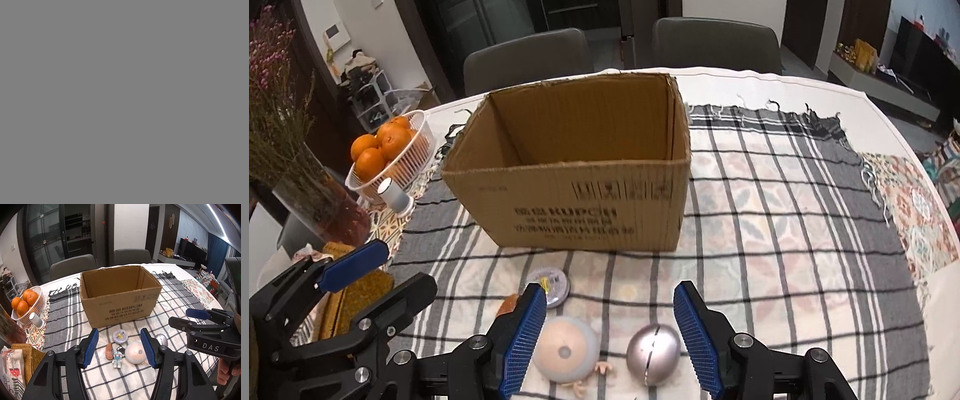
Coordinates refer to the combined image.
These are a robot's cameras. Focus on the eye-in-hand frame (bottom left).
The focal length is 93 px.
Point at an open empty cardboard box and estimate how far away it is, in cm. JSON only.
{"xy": [120, 300], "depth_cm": 23.7}
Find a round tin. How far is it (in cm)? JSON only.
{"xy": [120, 336], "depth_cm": 28.4}
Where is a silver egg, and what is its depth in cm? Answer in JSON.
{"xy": [161, 339], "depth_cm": 26.6}
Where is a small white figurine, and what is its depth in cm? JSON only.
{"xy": [117, 359], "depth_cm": 23.2}
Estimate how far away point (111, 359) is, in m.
0.24
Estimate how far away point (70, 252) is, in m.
2.50
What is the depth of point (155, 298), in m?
0.28
